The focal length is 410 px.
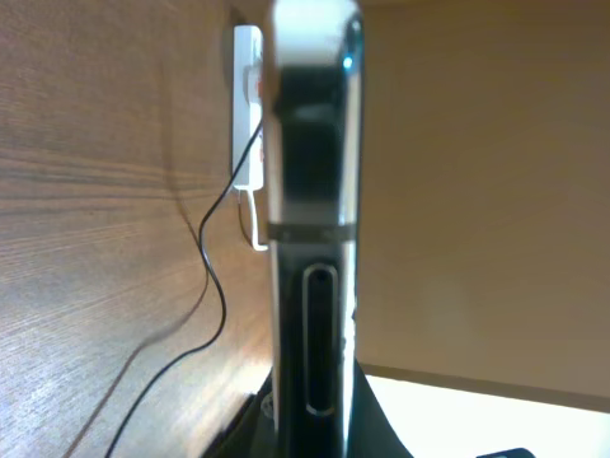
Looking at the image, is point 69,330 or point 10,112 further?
point 69,330

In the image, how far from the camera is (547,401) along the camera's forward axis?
0.836m

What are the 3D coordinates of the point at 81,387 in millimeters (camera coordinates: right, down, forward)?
(-159, 113, 301)

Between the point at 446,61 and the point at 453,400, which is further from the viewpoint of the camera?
the point at 453,400

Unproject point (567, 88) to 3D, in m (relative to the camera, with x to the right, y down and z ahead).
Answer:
(0.531, -0.284, 0.803)

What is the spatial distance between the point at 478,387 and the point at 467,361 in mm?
57

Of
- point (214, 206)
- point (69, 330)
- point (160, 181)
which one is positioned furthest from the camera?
point (214, 206)

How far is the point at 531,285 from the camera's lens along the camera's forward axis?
841mm

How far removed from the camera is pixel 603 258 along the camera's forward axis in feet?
2.639

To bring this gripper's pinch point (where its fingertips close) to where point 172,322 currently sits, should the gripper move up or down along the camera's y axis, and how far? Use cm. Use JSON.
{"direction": "down", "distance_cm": 5.8}

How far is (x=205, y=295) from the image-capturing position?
47.9cm

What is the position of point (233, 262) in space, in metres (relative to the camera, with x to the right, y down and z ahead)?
(-0.094, 0.045, 0.552)

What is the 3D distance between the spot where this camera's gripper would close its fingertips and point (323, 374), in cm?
3.6

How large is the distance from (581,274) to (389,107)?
1.743 ft

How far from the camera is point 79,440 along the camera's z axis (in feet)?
0.986

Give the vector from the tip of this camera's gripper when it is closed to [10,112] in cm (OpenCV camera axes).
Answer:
(-17.1, -10.0, 14.6)

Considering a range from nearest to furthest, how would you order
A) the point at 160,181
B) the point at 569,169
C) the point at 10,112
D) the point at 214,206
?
1. the point at 10,112
2. the point at 160,181
3. the point at 214,206
4. the point at 569,169

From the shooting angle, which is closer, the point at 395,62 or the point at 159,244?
the point at 159,244

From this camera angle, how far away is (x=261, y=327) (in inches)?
26.43

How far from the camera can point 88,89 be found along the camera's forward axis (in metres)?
0.295

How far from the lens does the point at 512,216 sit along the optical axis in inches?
33.11

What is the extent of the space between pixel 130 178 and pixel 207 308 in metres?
0.199

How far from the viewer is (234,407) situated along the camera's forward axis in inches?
22.77

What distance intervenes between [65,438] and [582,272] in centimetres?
90.6

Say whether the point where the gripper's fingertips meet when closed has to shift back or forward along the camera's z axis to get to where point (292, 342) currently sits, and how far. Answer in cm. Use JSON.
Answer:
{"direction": "back", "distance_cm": 3.5}

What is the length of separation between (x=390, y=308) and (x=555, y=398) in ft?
1.274

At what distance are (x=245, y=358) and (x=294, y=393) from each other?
58.3cm
